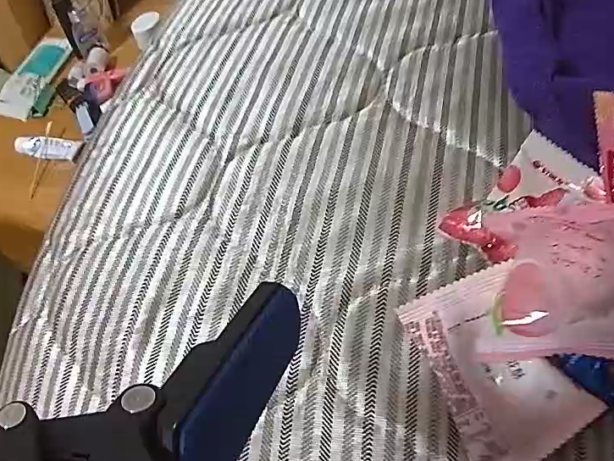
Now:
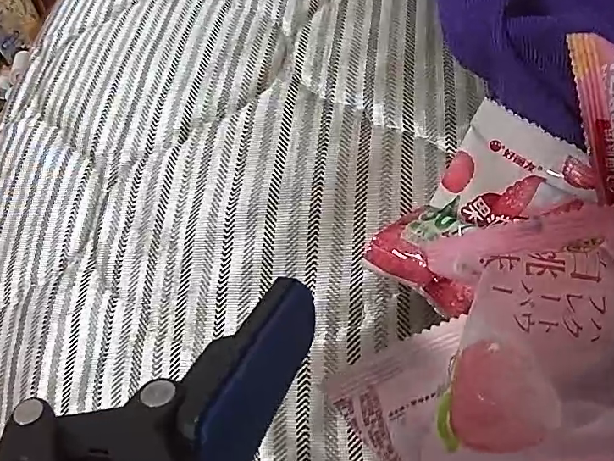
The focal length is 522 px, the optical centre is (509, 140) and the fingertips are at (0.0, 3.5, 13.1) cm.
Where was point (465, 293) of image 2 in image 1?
[509, 254]
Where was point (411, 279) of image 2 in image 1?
[473, 241]
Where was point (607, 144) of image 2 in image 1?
out of view
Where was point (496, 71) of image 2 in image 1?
[542, 114]
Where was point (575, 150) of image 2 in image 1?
[592, 172]
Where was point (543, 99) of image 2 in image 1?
[573, 135]
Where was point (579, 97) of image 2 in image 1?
[598, 134]
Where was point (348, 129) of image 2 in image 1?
[428, 143]
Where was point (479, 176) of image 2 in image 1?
[524, 183]
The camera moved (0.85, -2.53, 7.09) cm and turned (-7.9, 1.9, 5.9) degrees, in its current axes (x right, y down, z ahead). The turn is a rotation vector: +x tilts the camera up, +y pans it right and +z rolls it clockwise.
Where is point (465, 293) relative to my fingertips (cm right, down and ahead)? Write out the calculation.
Same point in image 1: (509, 254)
Lens distortion: small
Corrected for the turn = (509, 254) rotated by (7.9, -1.9, -5.9) degrees = (500, 181)
Disparity in y = 181 - 293 = -112 px
Pixels from centre = 181 - 140 = 41 px
Depth = (focal length * move down - pixels from centre * move ahead) / disparity = (522 * (-2.53) - 41 * 7.09) / (-112) = (-1320.66 - 290.69) / (-112) = -1611.35 / (-112) = 14.4 cm
Right of the camera: about -1.3 cm
Down from the camera: about 4.4 cm
Offset = (right, down, depth) - fingertips = (-1.3, 4.4, 14.4) - (0.0, 3.5, 13.1) = (-1.3, 0.9, 1.3) cm
Between the fingers? maybe
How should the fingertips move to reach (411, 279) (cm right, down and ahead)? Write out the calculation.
Same point in image 1: (473, 241)
Lens distortion: small
Corrected for the turn = (473, 241) rotated by (7.9, -1.9, -5.9) degrees = (463, 172)
Disparity in y = 172 - 279 = -107 px
Pixels from centre = 172 - 140 = 32 px
Depth = (focal length * move down - pixels from centre * move ahead) / disparity = (522 * (-2.53) - 32 * 7.09) / (-107) = (-1320.66 - 226.88) / (-107) = -1547.54 / (-107) = 14.5 cm
Right of the camera: about -2.8 cm
Down from the camera: about 4.0 cm
Offset = (right, down, depth) - fingertips = (-2.8, 4.0, 14.5) - (0.0, 3.5, 13.1) = (-2.8, 0.5, 1.4) cm
Between the fingers? maybe
